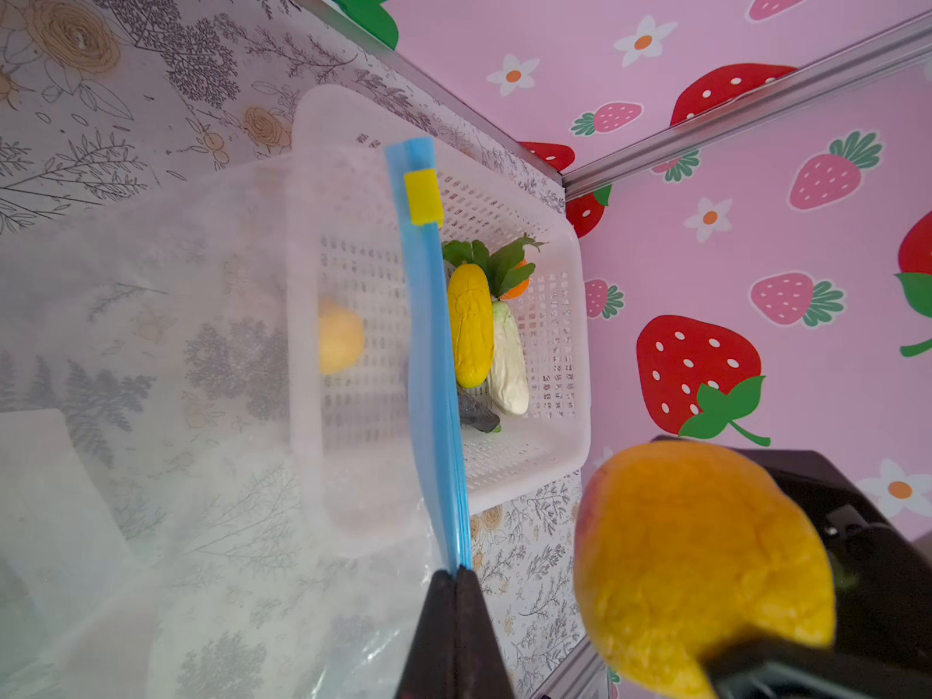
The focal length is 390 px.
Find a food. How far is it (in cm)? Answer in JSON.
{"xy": [702, 569], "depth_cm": 8.9}
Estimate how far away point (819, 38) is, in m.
0.459
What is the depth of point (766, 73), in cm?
50.4
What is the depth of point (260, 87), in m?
0.308
